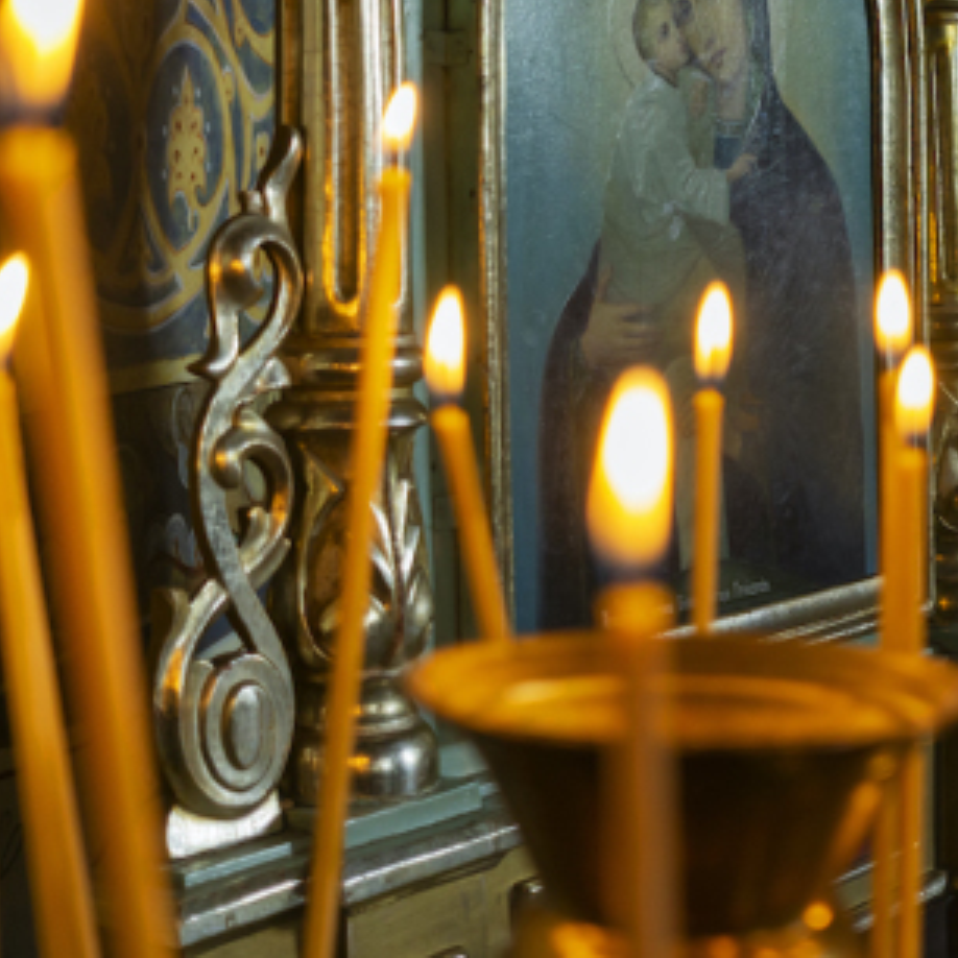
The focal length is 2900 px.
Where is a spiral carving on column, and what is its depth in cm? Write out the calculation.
Position in the image: (236, 533)
Edge pixels: (211, 815), (292, 133)
Size in pixels = √((292 - 211)² + (815 - 133)²) = 687 px
True size ≈ 50.0 cm
Distance = focal length × true size / size in pixels = 2900 × 50.0 / 687 = 211.1 cm
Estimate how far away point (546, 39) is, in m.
2.483
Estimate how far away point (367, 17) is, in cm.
217.5
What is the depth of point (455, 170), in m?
2.372
